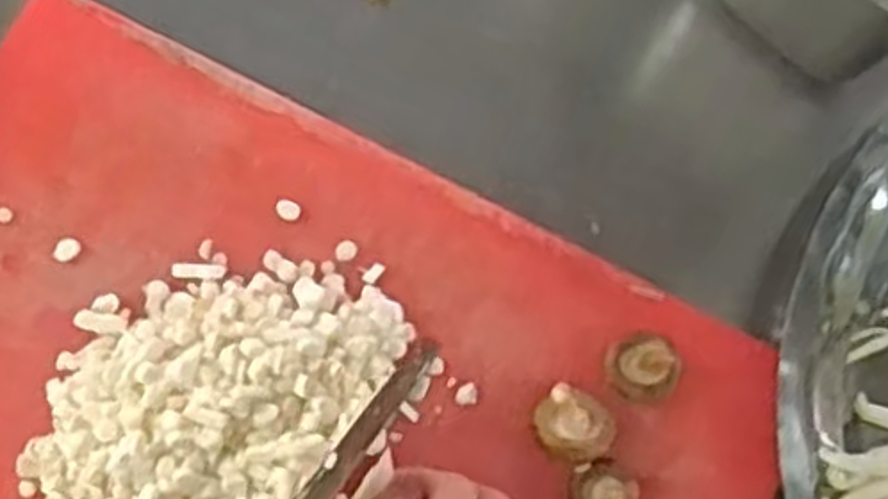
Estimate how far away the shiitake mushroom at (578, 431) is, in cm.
58.3
